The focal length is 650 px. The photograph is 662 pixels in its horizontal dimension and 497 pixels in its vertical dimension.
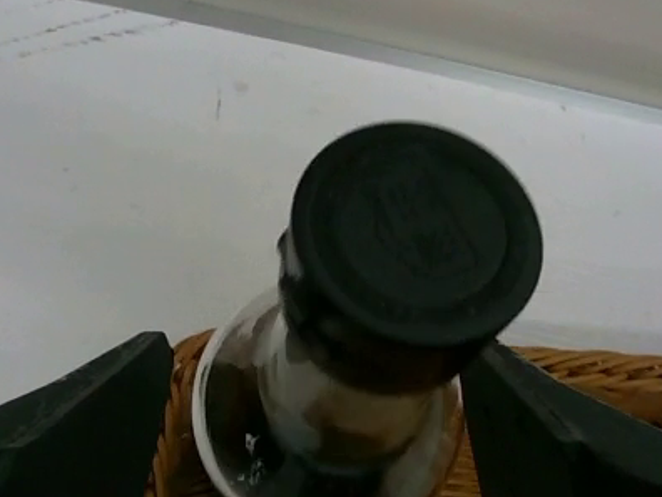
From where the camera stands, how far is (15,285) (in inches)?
13.51

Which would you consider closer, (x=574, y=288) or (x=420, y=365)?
(x=420, y=365)

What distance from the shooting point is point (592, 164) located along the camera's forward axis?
1.394ft

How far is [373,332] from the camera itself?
0.250 feet

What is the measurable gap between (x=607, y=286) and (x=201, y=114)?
0.877 feet

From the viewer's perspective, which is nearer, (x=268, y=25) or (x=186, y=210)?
(x=186, y=210)

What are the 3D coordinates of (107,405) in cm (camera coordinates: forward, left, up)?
(11.3, 3.9, -2.7)

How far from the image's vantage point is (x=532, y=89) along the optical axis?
18.00 inches

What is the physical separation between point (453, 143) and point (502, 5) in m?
0.392

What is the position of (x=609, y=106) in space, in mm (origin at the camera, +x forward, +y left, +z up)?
(455, -194, 99)

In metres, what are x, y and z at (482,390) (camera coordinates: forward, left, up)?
(0.129, -0.030, -0.028)

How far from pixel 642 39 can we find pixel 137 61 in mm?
334

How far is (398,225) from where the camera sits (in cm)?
8.2

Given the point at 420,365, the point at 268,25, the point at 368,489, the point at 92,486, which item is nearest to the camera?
the point at 420,365

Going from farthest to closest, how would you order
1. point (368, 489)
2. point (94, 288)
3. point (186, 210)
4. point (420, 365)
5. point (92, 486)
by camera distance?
point (186, 210), point (94, 288), point (368, 489), point (92, 486), point (420, 365)

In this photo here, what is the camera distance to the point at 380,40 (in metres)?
0.464

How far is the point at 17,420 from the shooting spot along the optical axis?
3.60 inches

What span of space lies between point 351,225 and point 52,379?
0.943ft

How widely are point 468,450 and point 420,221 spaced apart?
260 mm

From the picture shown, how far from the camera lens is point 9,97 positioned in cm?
40.2

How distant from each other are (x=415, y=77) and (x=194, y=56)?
148 mm

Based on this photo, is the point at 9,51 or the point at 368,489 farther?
the point at 9,51

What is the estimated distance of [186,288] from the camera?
0.353 meters
